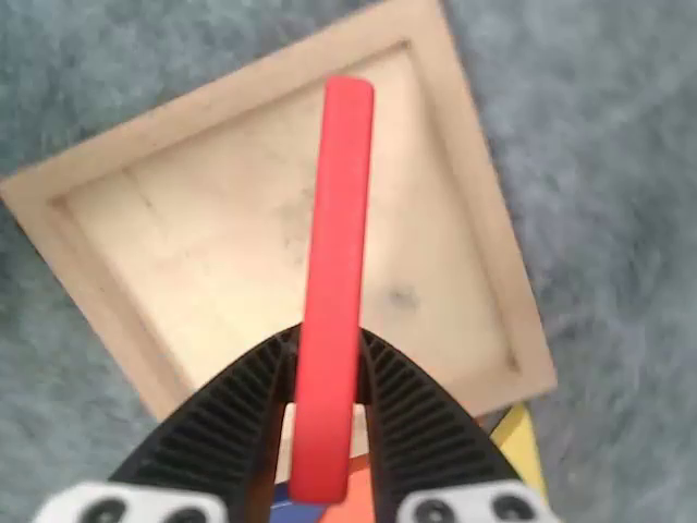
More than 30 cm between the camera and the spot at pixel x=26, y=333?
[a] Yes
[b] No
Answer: b
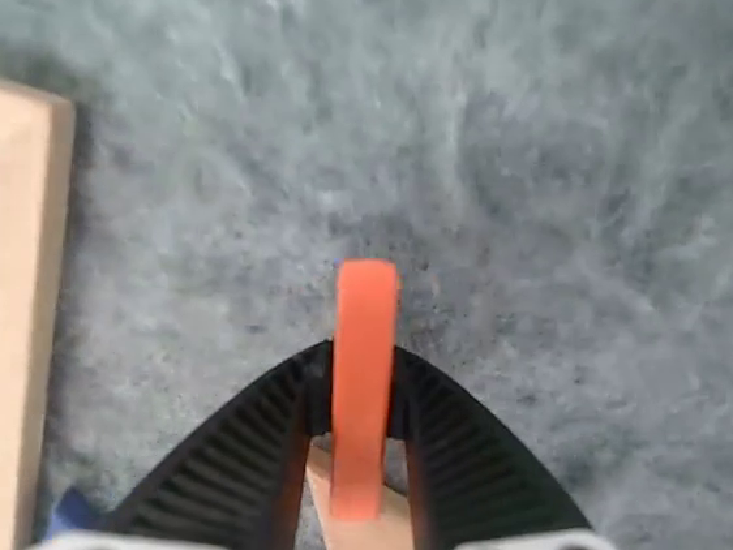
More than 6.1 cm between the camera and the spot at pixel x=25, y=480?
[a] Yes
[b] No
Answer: a
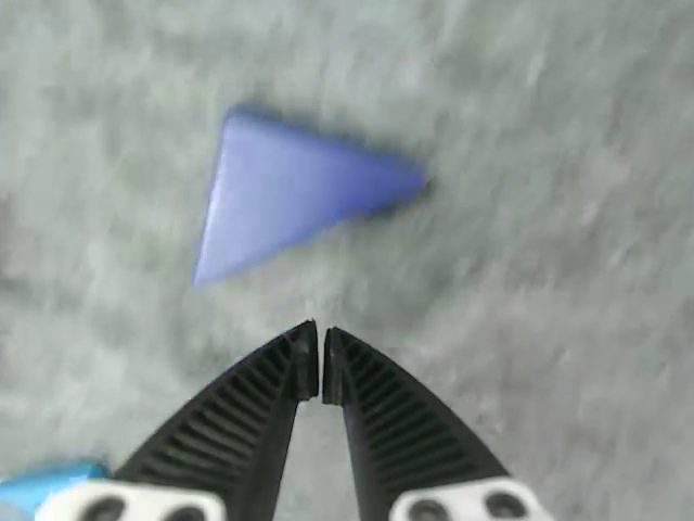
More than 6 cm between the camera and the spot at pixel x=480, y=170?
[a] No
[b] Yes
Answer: b
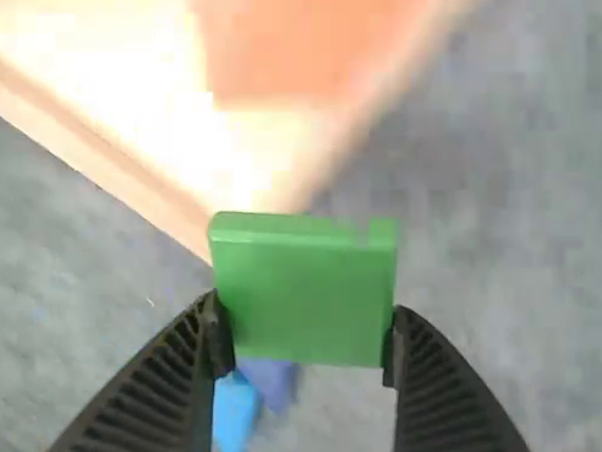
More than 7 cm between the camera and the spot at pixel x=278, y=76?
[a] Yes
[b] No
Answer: a
